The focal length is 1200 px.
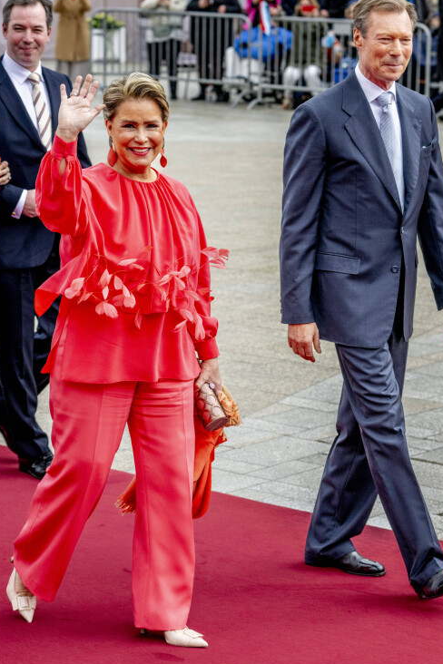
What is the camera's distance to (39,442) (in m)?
5.37

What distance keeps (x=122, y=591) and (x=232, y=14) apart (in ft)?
55.6

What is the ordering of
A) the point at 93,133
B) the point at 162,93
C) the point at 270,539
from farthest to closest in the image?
the point at 93,133
the point at 270,539
the point at 162,93

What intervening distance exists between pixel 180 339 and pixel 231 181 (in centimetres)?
962

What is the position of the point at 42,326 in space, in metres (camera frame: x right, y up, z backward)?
(-0.86, 0.03, -5.74)

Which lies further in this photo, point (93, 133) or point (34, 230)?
point (93, 133)

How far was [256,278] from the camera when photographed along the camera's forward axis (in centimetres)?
908

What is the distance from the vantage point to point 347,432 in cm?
427

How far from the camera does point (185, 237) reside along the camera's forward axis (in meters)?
3.71

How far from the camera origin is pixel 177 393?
367cm

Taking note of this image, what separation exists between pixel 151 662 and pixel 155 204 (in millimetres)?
1359

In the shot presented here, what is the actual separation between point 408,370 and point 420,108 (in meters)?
3.05

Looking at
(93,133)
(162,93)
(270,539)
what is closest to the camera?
(162,93)

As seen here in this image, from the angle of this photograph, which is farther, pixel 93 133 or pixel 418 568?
pixel 93 133

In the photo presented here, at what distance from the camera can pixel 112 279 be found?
3.57 metres

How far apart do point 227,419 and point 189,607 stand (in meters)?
0.59

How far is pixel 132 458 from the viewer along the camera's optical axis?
18.6 feet

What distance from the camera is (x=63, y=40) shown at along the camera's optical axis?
20.6 meters

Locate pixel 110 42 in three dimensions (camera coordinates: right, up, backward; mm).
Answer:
(-2091, 5454, -22561)

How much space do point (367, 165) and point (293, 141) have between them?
0.26m

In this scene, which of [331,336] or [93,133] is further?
[93,133]

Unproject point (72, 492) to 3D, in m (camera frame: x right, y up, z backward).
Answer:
(-0.45, -0.49, -3.64)

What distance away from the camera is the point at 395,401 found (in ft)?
13.2
